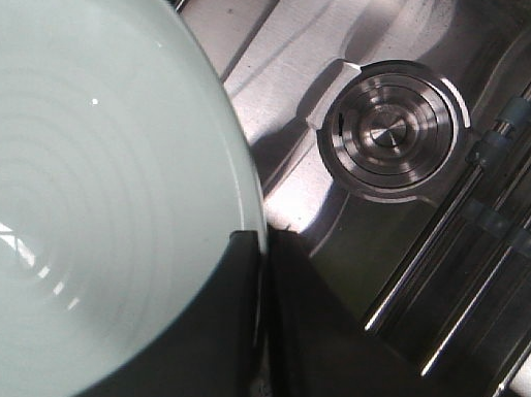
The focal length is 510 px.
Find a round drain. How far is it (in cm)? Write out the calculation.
Position in the image: (388, 131)
Opposite edges: (345, 187), (433, 75)
Size in pixels = sqrt((433 - 345)^2 + (187 - 75)^2) = 142 px
Physical size: about 12.9 cm
Distance = focal length * physical size / size in pixels = 510 * 12.9 / 142 = 46.3 cm
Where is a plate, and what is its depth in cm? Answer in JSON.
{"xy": [97, 185], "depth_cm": 14.7}
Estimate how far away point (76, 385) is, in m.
0.140
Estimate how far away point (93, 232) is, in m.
0.142
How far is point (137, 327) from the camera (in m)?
0.131
